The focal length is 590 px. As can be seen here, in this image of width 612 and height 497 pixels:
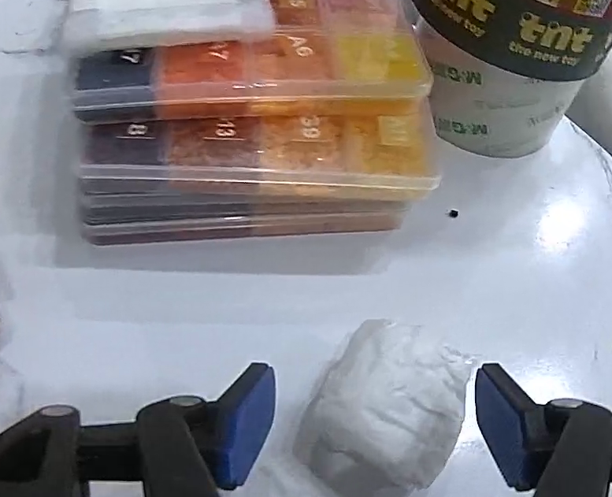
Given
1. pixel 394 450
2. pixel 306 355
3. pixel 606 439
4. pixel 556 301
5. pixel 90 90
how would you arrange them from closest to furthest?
pixel 606 439 → pixel 394 450 → pixel 90 90 → pixel 306 355 → pixel 556 301

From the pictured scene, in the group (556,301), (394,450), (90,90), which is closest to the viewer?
(394,450)

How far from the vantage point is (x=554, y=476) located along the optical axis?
0.073 meters

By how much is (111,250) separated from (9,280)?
4.3 cm

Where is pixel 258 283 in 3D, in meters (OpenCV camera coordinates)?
(-0.018, 0.013, 0.216)

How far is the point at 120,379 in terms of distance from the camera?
19.0 centimetres

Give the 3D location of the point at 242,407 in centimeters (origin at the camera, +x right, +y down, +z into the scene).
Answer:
(-1.2, 3.0, 10.7)

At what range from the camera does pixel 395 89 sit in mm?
196

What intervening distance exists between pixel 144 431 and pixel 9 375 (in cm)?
12.4

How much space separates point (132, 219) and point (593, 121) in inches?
29.07

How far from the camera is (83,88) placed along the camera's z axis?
0.182m

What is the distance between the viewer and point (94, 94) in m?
0.182

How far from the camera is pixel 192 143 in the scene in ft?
0.635

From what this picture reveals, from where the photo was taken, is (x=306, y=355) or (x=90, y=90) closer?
(x=90, y=90)

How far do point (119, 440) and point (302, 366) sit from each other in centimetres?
11.4

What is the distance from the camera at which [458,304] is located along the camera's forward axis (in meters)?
0.221

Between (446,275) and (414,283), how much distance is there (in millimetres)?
14

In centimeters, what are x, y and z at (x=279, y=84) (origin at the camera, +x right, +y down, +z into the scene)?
(-1.0, -5.4, 19.0)

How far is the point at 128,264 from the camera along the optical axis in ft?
0.703

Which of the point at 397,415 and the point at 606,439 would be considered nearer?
the point at 606,439

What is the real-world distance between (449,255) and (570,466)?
162 mm

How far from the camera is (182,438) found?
0.088 metres

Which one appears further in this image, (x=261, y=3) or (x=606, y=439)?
(x=261, y=3)
